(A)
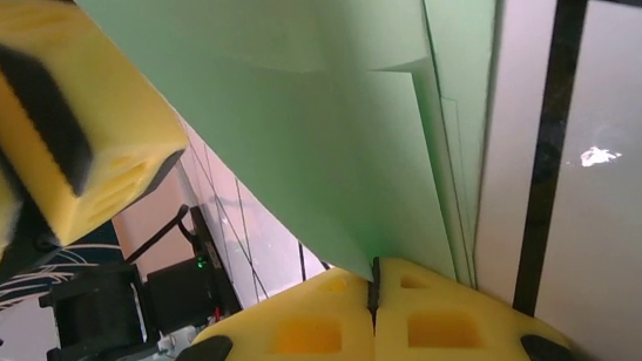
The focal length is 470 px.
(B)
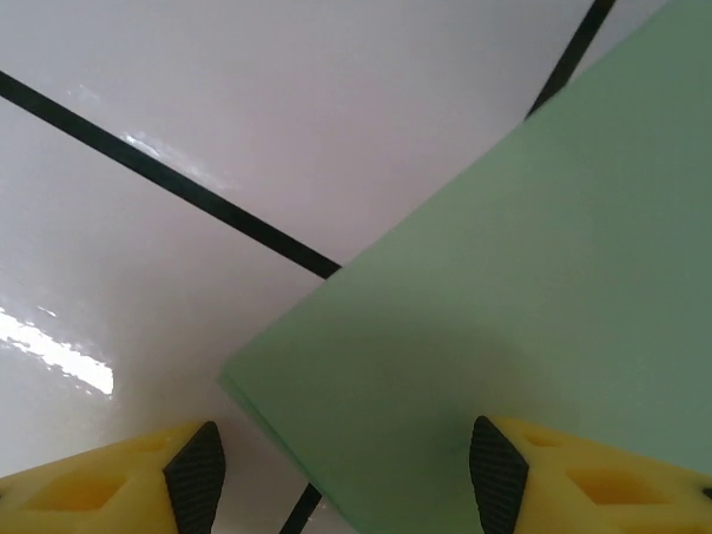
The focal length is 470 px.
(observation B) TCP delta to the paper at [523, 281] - right: 0.037m, then up: 0.028m, then forward: 0.018m
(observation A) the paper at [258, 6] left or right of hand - left
